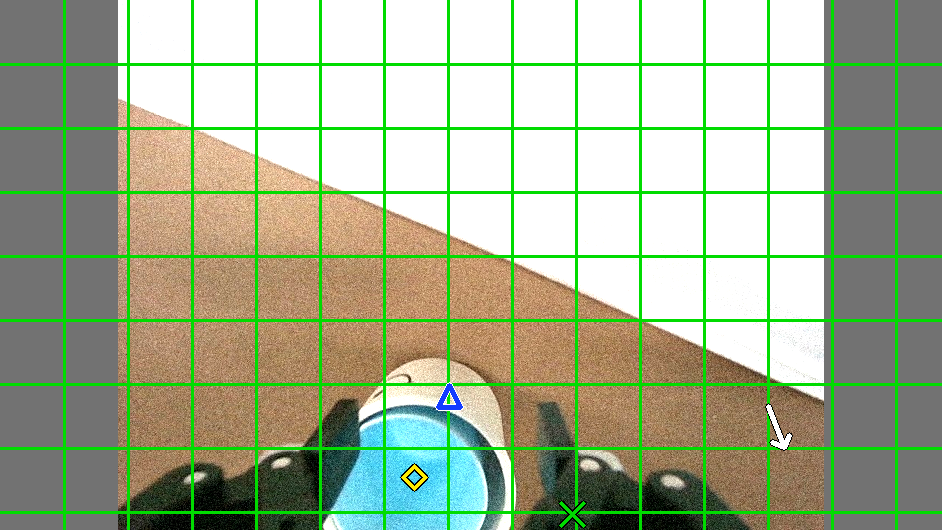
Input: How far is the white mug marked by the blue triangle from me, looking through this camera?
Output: 20.7 cm from the camera.
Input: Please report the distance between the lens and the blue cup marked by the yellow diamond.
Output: Looks like 21.3 cm.
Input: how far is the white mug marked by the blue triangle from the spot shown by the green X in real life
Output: Close to 12.5 cm.
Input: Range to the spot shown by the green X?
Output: Around 8.7 cm.
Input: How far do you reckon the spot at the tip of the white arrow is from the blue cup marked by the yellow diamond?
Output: Close to 23.6 cm.
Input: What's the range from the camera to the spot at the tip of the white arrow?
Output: 27.2 cm from the camera.
